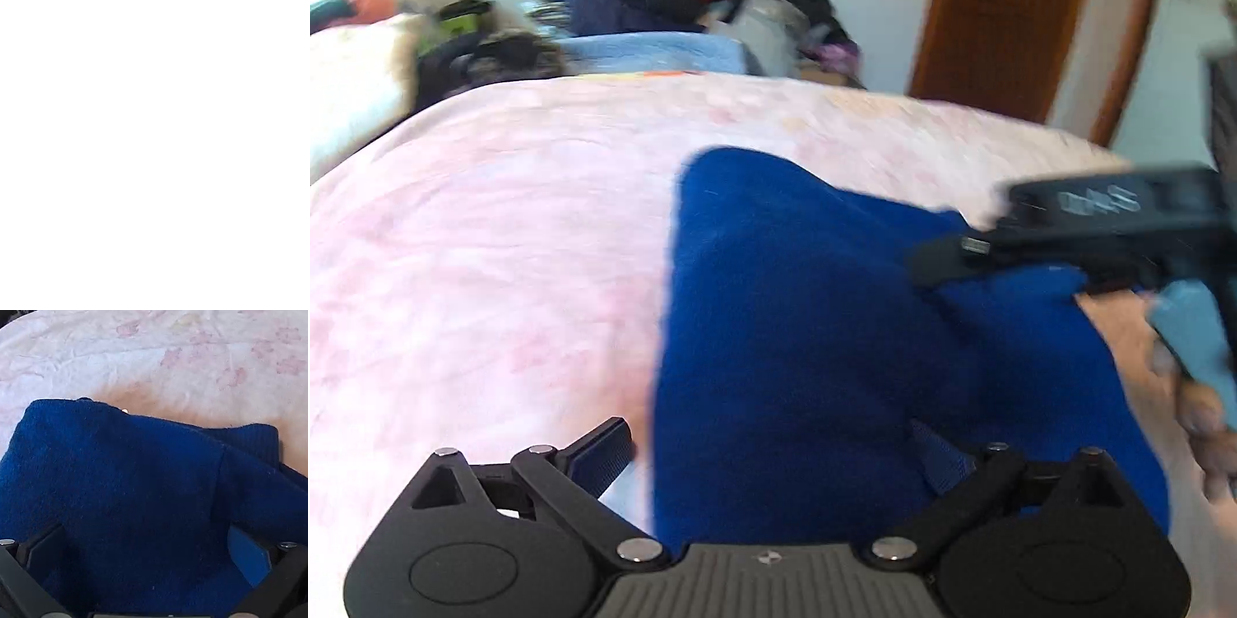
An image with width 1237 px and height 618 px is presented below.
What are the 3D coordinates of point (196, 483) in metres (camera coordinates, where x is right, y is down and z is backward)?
(0.020, 0.009, -0.146)

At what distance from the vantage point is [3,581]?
70 millimetres

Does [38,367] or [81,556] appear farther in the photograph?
[38,367]

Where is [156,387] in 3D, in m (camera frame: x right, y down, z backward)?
(0.002, -0.061, -0.253)

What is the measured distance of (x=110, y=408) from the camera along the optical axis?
19.5cm

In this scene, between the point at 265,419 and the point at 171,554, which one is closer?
the point at 171,554

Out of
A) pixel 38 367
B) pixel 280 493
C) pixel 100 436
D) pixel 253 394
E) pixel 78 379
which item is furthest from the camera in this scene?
pixel 38 367

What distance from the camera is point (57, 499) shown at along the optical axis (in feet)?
0.51

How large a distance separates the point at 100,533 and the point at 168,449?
5.5cm

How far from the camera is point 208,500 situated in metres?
0.14

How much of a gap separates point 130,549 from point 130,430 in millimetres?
69

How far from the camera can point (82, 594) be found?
4.96 inches

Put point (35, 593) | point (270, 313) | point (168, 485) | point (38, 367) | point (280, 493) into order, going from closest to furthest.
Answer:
1. point (35, 593)
2. point (280, 493)
3. point (168, 485)
4. point (270, 313)
5. point (38, 367)

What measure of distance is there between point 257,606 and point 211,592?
6.0cm

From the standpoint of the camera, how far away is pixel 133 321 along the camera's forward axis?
341mm

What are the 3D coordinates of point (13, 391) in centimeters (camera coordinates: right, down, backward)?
(-16.5, -8.4, -34.5)

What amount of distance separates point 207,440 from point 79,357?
0.734ft

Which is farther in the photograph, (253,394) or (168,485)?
(253,394)

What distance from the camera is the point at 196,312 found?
30.8 cm

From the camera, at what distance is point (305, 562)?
80mm

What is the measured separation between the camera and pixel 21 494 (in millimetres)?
161

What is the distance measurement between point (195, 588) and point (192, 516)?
3.2 centimetres

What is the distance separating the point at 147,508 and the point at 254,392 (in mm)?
121
